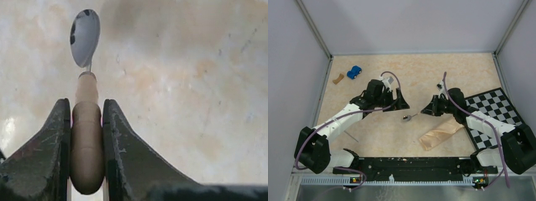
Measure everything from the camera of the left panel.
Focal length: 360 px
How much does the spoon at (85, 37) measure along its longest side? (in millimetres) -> 38 millimetres.
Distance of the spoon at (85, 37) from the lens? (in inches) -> Its depth is about 8.9 inches.
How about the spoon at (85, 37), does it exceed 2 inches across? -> nope
